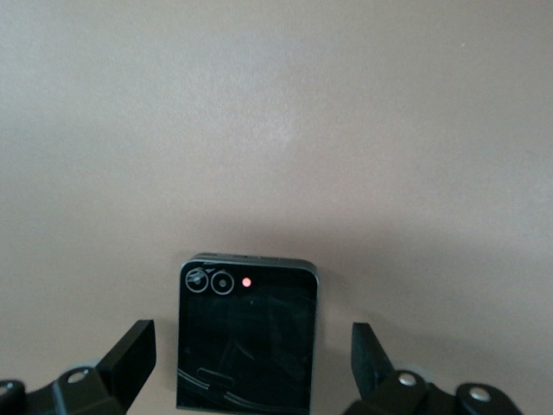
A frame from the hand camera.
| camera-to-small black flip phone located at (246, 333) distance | 0.172 m |
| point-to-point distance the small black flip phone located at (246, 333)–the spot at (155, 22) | 0.172 m |
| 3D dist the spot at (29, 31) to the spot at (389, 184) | 0.214 m |
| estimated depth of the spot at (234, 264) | 0.170 m |
